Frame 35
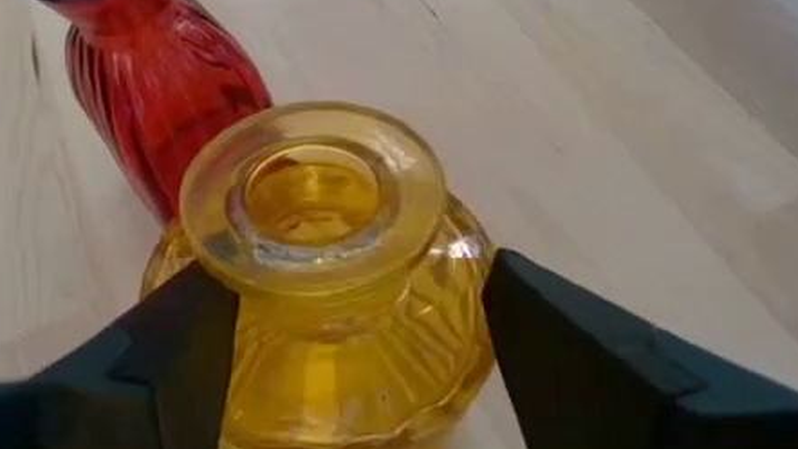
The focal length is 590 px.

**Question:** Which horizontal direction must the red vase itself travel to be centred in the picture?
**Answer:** Right

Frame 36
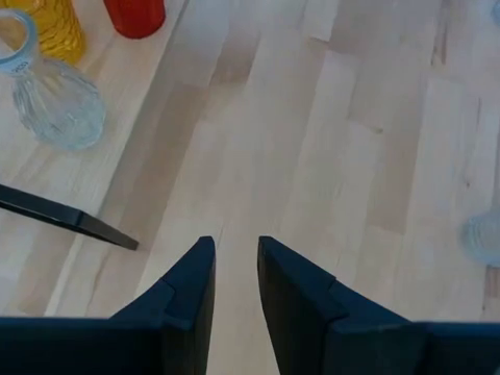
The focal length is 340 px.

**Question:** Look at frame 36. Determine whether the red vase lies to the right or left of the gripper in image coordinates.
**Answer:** Left

